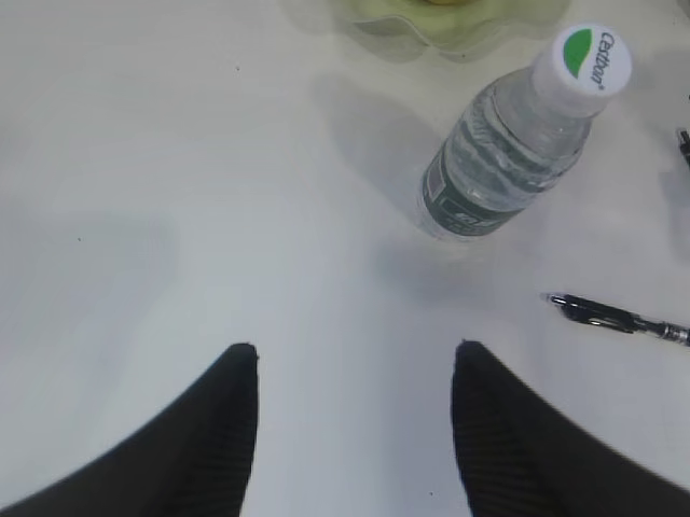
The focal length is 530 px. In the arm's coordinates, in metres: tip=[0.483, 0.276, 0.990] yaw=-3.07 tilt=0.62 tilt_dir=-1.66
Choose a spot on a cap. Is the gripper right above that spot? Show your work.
Cap: at (583, 70)
Spot straight below the gripper: (309, 375)
Gap right in the image ≈ 0.087 m
Gap up in the image ≈ 0.109 m
Image right, in the arm's axes = (cos(yaw), sin(yaw)) = (cos(-3.07), sin(-3.07)) = (-0.997, -0.072)
Image up, in the arm's axes = (-sin(yaw), cos(yaw)) = (0.072, -0.997)
Move = gap right × image right + gap up × image up = 0.087 × (-0.997, -0.072) + 0.109 × (0.072, -0.997) = (-0.079, -0.115) m
Goal = tip + move = (0.483, 0.276) + (-0.079, -0.115) = (0.404, 0.161) m
Distance to move = √((-0.079)² + (-0.115)²) = 0.140 m
Lined up (within 0.02 m)? 0.140 ≥ 0.02, so no
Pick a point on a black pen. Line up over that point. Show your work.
Black pen: at (583, 311)
Spot straight below the gripper: (309, 375)
Gap right in the image ≈ 0.177 m
Gap up in the image ≈ 0.042 m
Image right, in the arm's axes = (cos(yaw), sin(yaw)) = (cos(-3.07), sin(-3.07)) = (-0.997, -0.072)
Image up, in the arm's axes = (-sin(yaw), cos(yaw)) = (0.072, -0.997)
Move = gap right × image right + gap up × image up = 0.177 × (-0.997, -0.072) + 0.042 × (0.072, -0.997) = (-0.173, -0.055) m
Goal = tip + move = (0.483, 0.276) + (-0.173, -0.055) = (0.310, 0.221) m
Distance to move = √((-0.173)² + (-0.055)²) = 0.182 m
Lined up already (within 0.02 m)? 0.182 ≥ 0.02, so no
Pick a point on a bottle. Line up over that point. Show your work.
Bottle: at (521, 134)
Spot straight below the gripper: (309, 375)
Gap right in the image ≈ 0.082 m
Gap up in the image ≈ 0.102 m
Image right, in the arm's axes = (cos(yaw), sin(yaw)) = (cos(-3.07), sin(-3.07)) = (-0.997, -0.072)
Image up, in the arm's axes = (-sin(yaw), cos(yaw)) = (0.072, -0.997)
Move = gap right × image right + gap up × image up = 0.082 × (-0.997, -0.072) + 0.102 × (0.072, -0.997) = (-0.074, -0.108) m
Goal = tip + move = (0.483, 0.276) + (-0.074, -0.108) = (0.409, 0.168) m
Distance to move = √((-0.074)² + (-0.108)²) = 0.131 m
Lined up already (within 0.02 m)? 0.131 ≥ 0.02, so no
